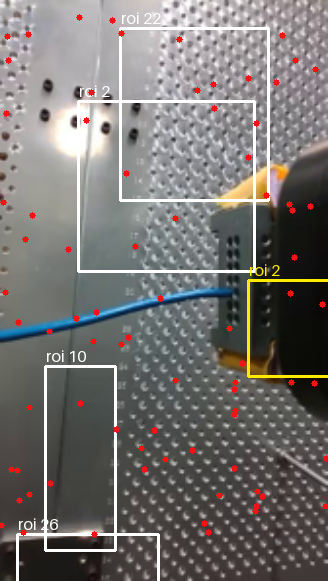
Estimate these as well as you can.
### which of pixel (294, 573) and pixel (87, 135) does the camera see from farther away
pixel (294, 573)

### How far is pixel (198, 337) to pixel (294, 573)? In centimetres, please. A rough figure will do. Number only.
31

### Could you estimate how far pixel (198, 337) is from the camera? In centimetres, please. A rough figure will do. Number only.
46

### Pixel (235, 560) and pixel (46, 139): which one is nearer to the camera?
pixel (46, 139)

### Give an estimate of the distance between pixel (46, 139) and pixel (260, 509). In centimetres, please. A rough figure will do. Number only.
47

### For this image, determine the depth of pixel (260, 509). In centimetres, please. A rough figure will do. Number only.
48

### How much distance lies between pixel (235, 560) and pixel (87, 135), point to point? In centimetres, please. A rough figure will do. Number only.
50

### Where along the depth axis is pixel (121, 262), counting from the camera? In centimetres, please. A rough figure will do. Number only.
44

